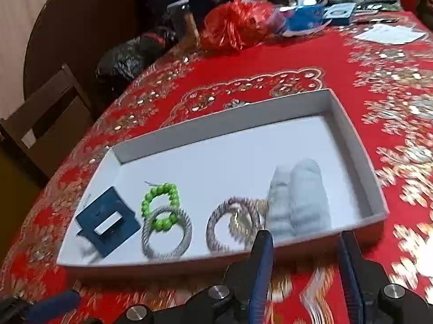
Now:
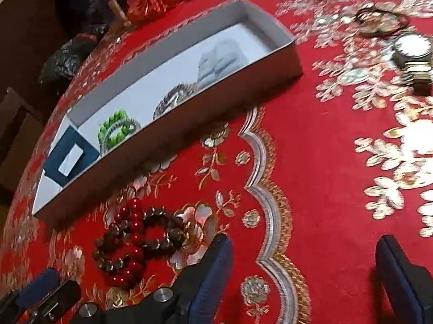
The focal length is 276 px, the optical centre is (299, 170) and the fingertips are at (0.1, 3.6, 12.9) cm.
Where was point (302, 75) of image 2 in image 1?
[382, 240]
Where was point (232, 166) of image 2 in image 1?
out of view
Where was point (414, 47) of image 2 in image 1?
out of view
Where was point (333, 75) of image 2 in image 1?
[414, 254]
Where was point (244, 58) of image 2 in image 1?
[327, 215]
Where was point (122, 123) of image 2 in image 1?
[171, 207]
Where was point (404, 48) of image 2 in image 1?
out of view
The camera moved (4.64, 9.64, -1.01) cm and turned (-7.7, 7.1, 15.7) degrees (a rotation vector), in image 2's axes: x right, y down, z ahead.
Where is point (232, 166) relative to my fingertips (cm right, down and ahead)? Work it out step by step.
In image 1: out of view, so can't triangulate
Estimated depth ≈ 19.3 cm
Right of the camera = (x − centre x) × depth / focal length = (232 − 299) × 19.3 / 276 = -4.7 cm
Down from the camera = (y − centre y) × depth / focal length = (166 − 170) × 19.3 / 276 = -0.3 cm
Offset = (right, down, depth) − fingertips = (-4.7, -0.3, 19.3) − (0.1, 3.6, 12.9) = (-4.8, -3.9, 6.4) cm
If I closed now, would that point be between the fingertips? no
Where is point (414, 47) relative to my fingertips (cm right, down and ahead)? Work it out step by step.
In image 1: out of view, so can't triangulate
Estimated depth ≈ 20.2 cm
Right of the camera ≈ 9.6 cm
Down from the camera ≈ -10.3 cm
Offset = (right, down, depth) − fingertips = (9.6, -10.3, 20.2) − (0.1, 3.6, 12.9) = (9.5, -13.9, 7.3) cm
If I closed now, would that point be between the fingertips? no
